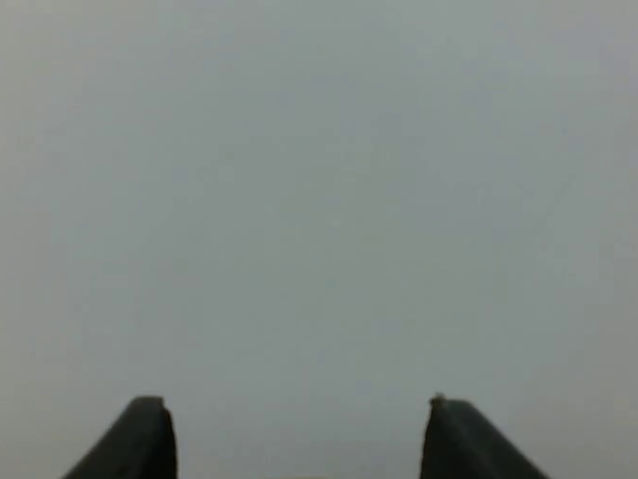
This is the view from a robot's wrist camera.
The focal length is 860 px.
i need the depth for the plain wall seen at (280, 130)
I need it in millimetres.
Roughly 232 millimetres.
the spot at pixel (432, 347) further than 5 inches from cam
Yes.
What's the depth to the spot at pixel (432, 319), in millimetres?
Roughly 248 millimetres.
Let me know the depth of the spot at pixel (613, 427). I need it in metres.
Roughly 0.262 metres.
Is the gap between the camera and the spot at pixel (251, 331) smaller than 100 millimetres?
No.
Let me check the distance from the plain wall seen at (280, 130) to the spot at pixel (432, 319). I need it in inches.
Roughly 2.7 inches.
